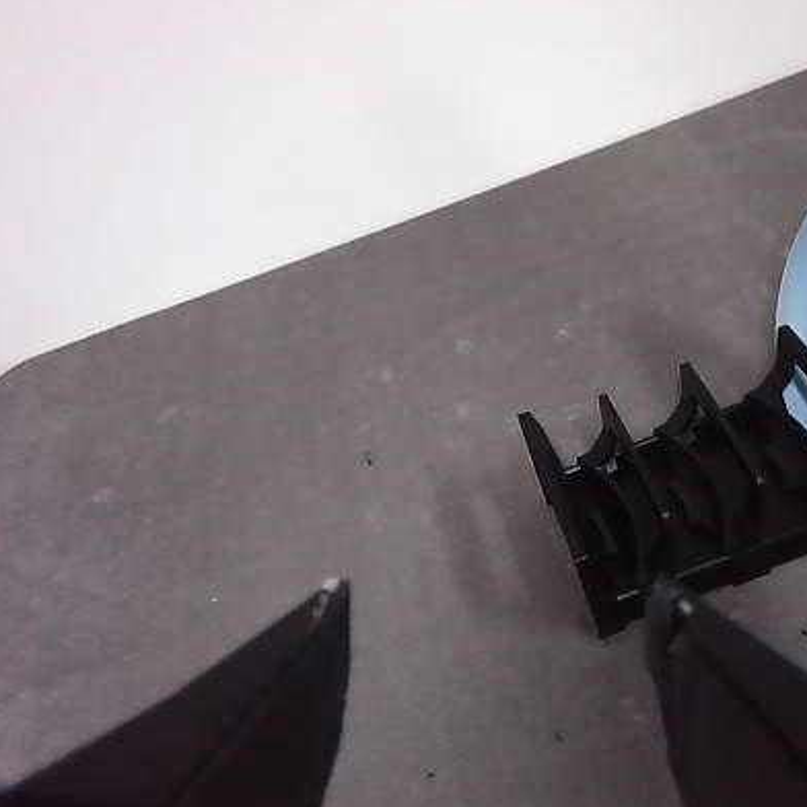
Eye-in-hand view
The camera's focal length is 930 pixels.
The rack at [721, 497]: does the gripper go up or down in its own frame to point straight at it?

In the end effector's frame, pointing straight at the rack at [721, 497] requires the gripper to move down.

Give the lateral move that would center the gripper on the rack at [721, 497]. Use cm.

The side-to-side move that centers the gripper on the rack at [721, 497] is 13.1 cm right.

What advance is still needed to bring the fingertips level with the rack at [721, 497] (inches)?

Along the tool axis, the rack at [721, 497] sits beyond the tool tip by 15.4 in.

